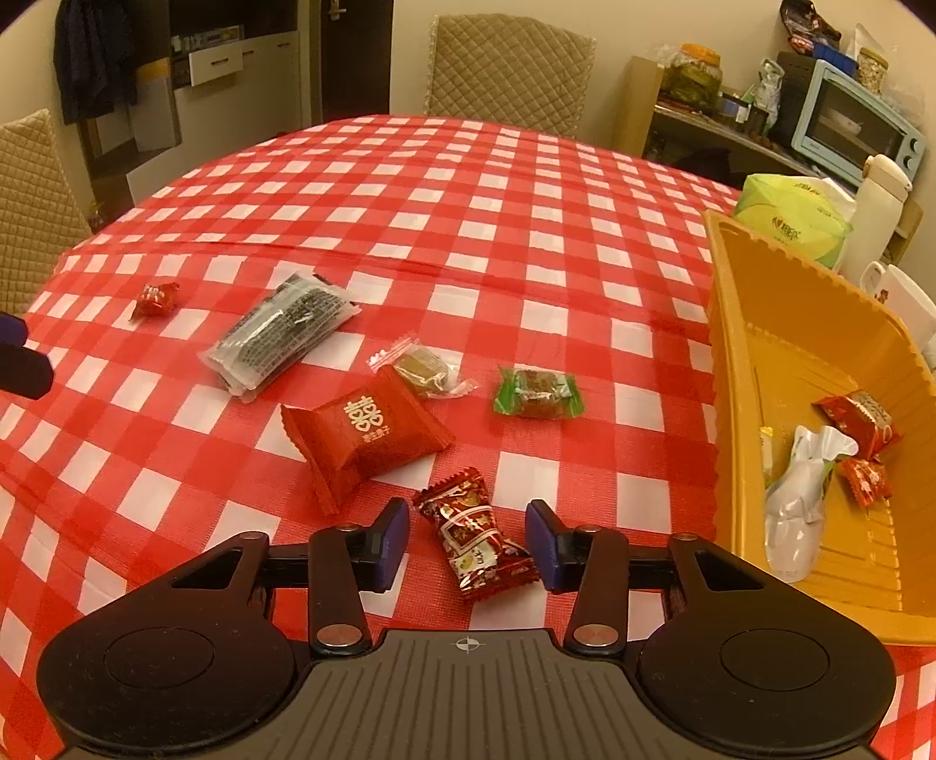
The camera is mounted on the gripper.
Between the green-wrapped sweet @ (538, 392) and the small red candy @ (154, 299), which would min() with key set to pixel x return, the small red candy @ (154, 299) or the green-wrapped sweet @ (538, 392)?
The small red candy.
If a robot correctly reported which side of the small red candy @ (154, 299) the red pillow pack @ (361, 431) is on, what did it report, left or right?
Right.
Suppose scene points in front of the lens get negative z values. Which object's z is the minimum of the two, the green tissue pack @ (790, 224) or the red pillow pack @ (361, 431)?
The green tissue pack.
If the gripper is at the image centre, which way, left or right, must it move in the image to reach the green tissue pack @ (790, 224)?
Right.
Sweeping your eyes across from the right edge, would the orange basket @ (754, 326) be seen after or before the midpoint?
Before.
For an observer way out past the red pillow pack @ (361, 431) and the green tissue pack @ (790, 224), facing the camera, which would be the foreground object, the red pillow pack @ (361, 431) or the green tissue pack @ (790, 224)?
The green tissue pack.
